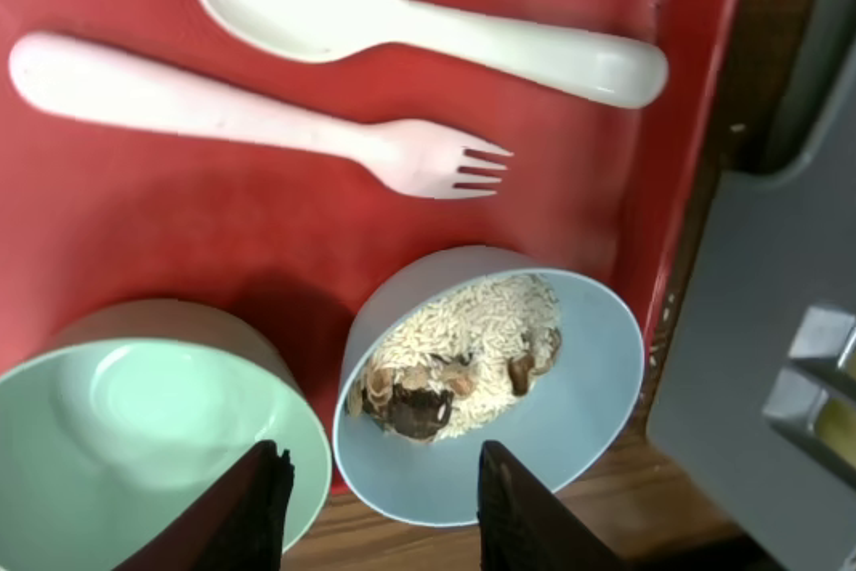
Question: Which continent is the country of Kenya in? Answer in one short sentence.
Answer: Kenya is in Africa.

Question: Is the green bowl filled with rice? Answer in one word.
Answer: No

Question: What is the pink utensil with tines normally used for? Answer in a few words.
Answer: Picking up food to eat

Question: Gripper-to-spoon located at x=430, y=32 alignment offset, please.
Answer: right: 1.5 cm, up: 7.1 cm

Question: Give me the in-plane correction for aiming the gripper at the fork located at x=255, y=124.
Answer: left: 4.0 cm, up: 4.5 cm

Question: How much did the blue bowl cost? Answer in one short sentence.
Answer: I can't tell the blue bowl's price from the photo.

